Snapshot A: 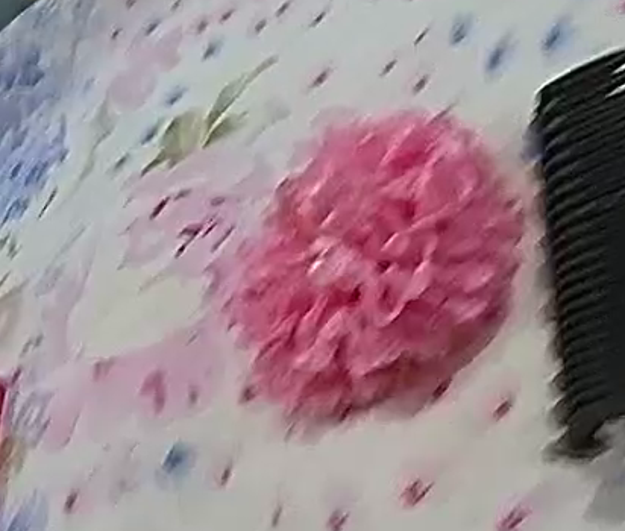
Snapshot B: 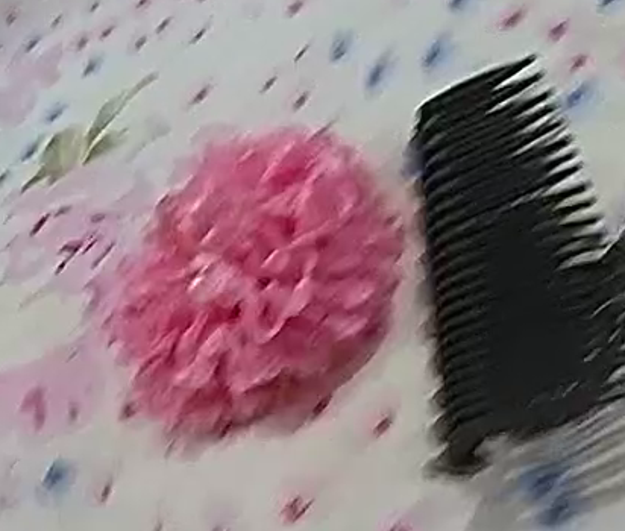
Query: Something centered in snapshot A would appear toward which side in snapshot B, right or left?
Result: left
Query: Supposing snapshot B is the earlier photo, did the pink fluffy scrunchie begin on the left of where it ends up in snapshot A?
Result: yes
